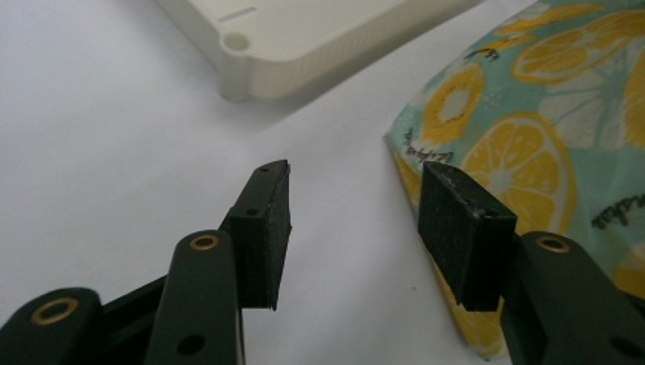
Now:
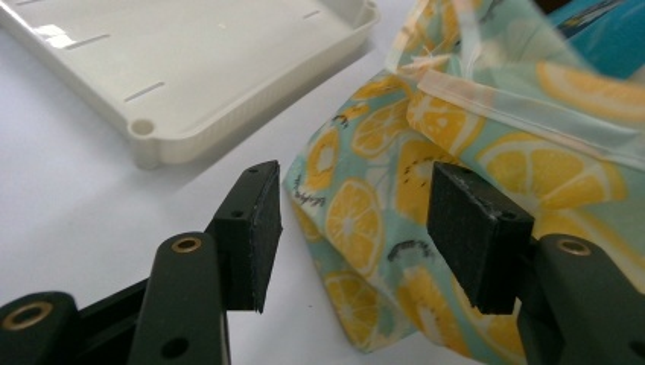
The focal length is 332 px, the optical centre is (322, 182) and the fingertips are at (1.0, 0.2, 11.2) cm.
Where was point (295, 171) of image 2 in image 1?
[405, 123]
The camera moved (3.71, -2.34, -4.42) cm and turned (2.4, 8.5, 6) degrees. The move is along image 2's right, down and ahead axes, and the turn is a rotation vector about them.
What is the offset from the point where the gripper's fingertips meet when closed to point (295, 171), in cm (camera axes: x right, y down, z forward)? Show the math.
Match in image 1: (405, 123)
Lens distortion: small
Without the rotation = (405, 123) rotated by (-2.4, -8.5, -6) degrees = (348, 133)
Disparity in x = 348 − 295 = 53 px
Pixels from centre = 348 − 322 = 26 px
Depth = (focal length × move right − pixels from centre × move ahead) / disparity = (332 × 3.71 − 26 × (-4.42)) / 53 = (1231.72 − (-114.92)) / 53 = 1346.64 / 53 = 25.4 cm
Right of the camera = (x − centre x) × depth / focal length = (295 − 322) × 25.4 / 332 = -2.1 cm
Down from the camera = (y − centre y) × depth / focal length = (171 − 182) × 25.4 / 332 = -0.8 cm
Offset = (right, down, depth) − fingertips = (-2.1, -0.8, 25.4) − (1.0, 0.2, 11.2) = (-3.1, -1.0, 14.2) cm
Would the fingertips close on that exact spot? no
